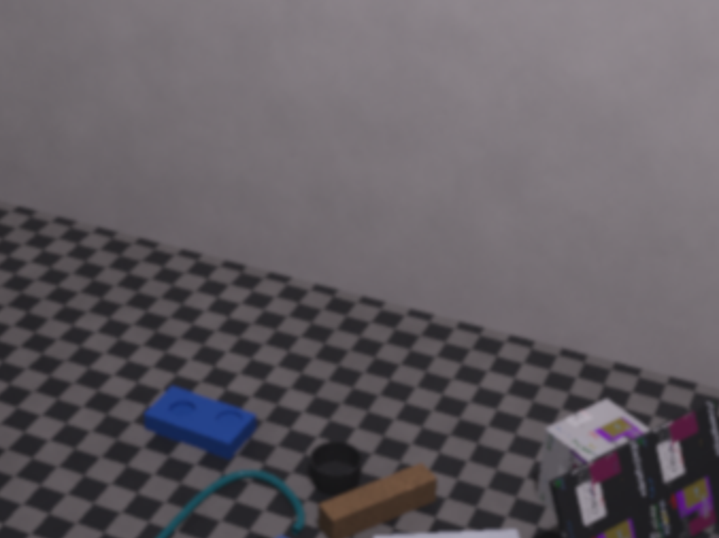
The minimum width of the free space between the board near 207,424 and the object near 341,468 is 6 centimetres.
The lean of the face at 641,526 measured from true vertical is 25 deg.
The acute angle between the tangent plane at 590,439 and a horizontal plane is 0 deg.
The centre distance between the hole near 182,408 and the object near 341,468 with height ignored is 14 centimetres.
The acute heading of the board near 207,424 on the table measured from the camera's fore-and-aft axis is 65 deg.
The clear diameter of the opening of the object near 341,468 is 4 centimetres.
